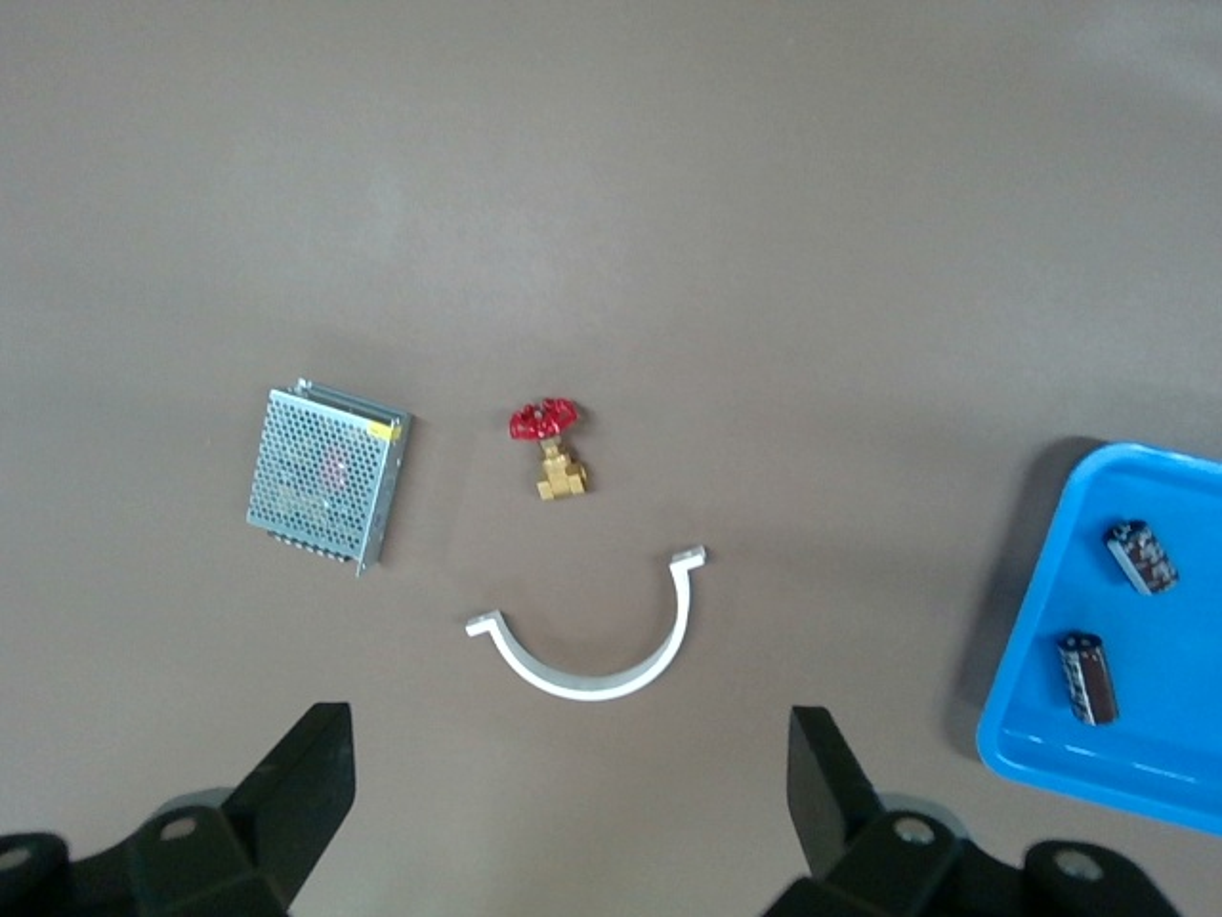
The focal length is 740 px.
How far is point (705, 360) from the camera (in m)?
0.553
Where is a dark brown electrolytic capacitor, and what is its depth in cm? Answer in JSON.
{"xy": [1083, 663], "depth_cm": 53.3}
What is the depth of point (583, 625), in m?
0.603
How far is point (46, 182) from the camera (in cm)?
58.8
